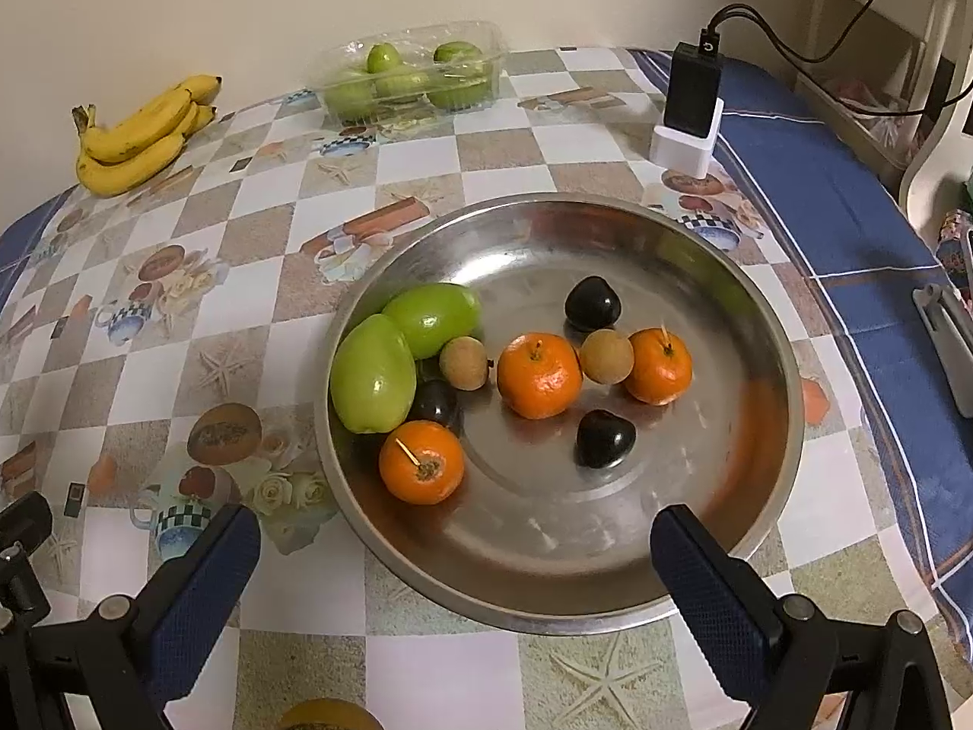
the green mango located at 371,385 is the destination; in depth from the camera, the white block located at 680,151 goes closer
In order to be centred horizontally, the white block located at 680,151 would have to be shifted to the left.
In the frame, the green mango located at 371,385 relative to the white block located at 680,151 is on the left.
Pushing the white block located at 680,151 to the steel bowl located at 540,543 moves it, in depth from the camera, closer
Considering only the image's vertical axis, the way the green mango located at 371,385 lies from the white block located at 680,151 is down.
